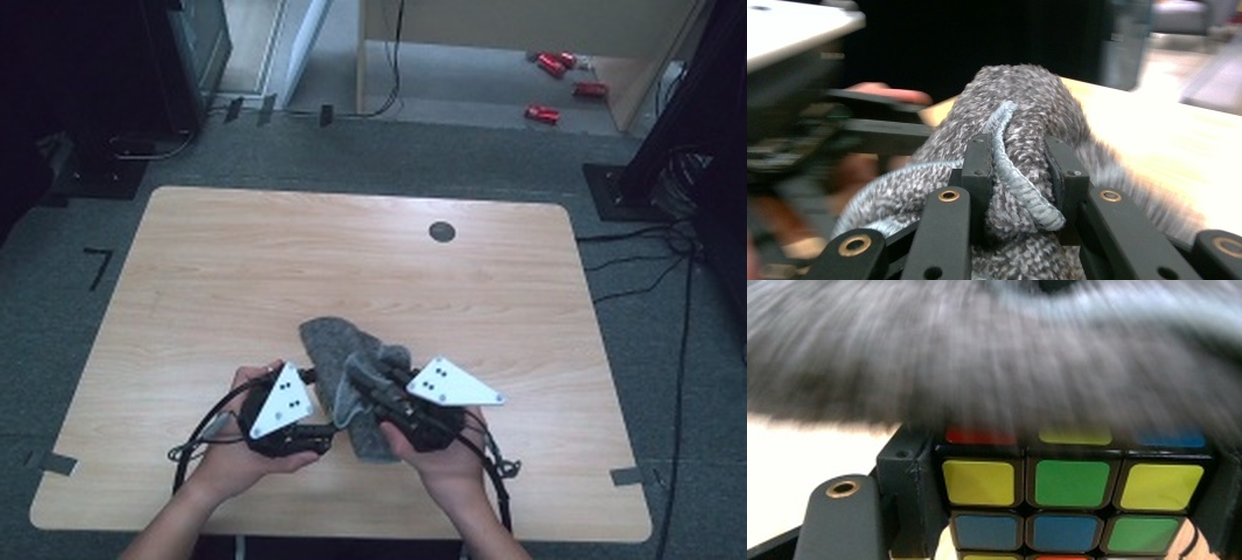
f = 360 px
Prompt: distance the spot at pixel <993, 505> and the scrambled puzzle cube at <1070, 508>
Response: Around 0.019 m.

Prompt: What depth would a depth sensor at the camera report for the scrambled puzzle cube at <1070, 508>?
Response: Around 0.087 m.

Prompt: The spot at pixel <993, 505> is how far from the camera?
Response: Around 0.089 m.

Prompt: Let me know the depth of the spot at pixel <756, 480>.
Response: Around 0.276 m.

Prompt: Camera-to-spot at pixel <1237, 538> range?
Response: Around 0.072 m.

